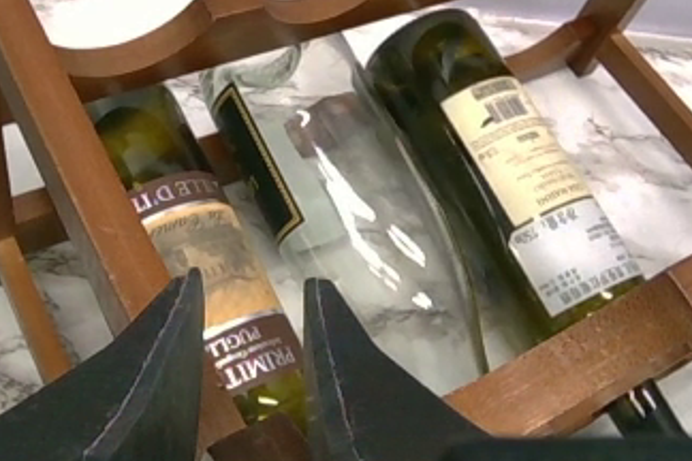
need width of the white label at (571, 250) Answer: I'd say 5.1 cm.
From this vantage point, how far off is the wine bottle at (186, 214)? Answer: Around 36.8 cm.
